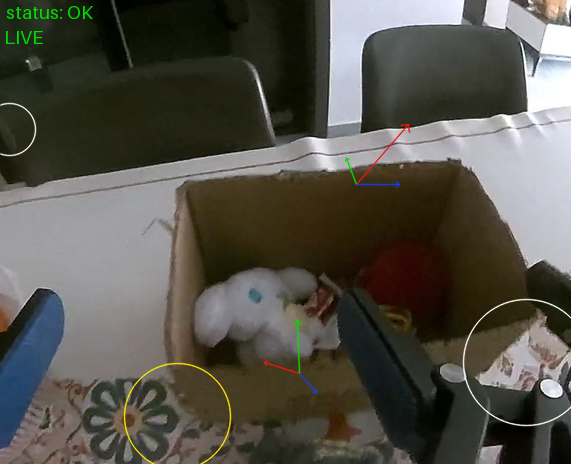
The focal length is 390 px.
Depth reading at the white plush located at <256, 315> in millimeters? 298 millimetres
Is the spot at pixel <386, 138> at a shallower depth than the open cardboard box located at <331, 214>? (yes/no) No
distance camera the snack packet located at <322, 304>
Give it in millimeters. 366 millimetres
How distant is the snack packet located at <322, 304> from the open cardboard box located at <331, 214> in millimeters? 92 millimetres
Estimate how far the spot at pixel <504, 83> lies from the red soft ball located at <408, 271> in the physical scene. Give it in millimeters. 515 millimetres
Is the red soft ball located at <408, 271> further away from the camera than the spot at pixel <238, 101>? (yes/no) No
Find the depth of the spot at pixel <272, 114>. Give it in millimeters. 1755 millimetres
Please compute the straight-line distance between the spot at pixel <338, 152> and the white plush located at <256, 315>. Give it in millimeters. 306 millimetres
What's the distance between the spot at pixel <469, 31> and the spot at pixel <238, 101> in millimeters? 446 millimetres
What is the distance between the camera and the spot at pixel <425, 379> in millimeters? 79 millimetres
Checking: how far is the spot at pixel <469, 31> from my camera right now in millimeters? 575 millimetres
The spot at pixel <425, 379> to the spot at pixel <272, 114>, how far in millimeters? 1774 millimetres
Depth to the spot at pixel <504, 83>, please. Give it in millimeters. 610 millimetres
